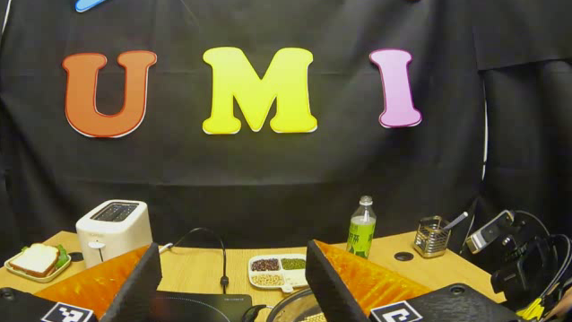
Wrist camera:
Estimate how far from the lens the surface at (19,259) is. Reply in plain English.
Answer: Maybe 36.7 cm.
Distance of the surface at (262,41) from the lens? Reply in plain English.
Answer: Looks like 78.9 cm.
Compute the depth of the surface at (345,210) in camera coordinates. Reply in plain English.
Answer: About 89.8 cm from the camera.
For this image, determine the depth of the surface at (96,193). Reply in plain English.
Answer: About 71.6 cm from the camera.
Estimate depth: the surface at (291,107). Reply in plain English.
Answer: The camera is 82.4 cm from the surface at (291,107).
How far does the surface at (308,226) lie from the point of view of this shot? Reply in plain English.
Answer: It's about 88.0 cm away.
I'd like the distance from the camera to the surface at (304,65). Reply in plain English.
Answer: 81.3 cm or so.
